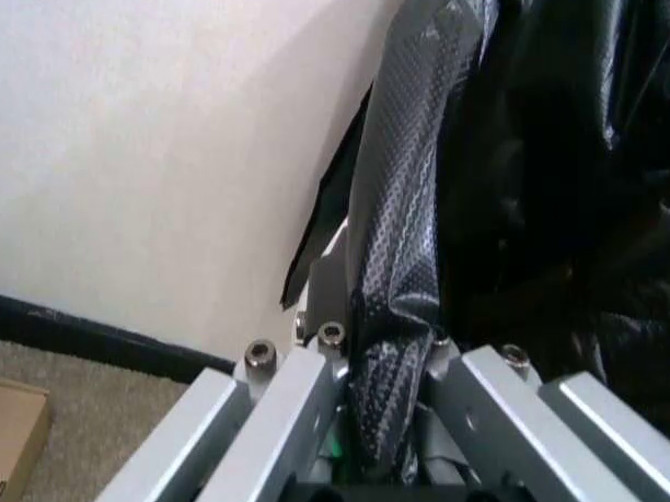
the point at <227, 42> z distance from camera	30.9 cm
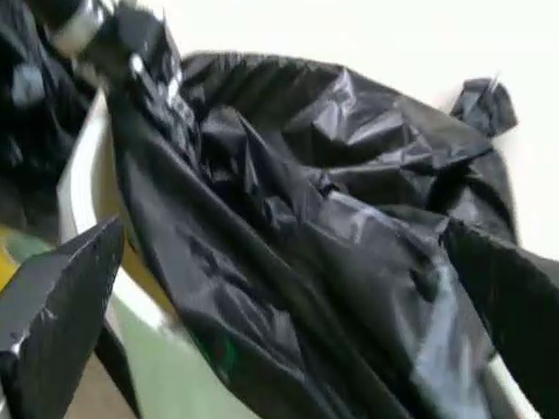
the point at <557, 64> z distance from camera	46.8 cm
